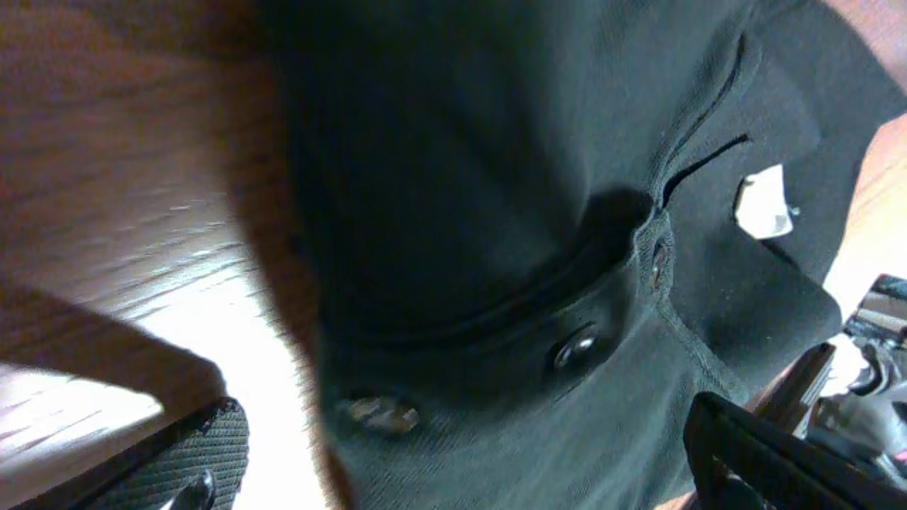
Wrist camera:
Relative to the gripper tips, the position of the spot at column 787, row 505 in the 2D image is lower.
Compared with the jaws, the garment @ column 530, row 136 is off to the right.
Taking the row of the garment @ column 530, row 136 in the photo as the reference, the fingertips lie below it.
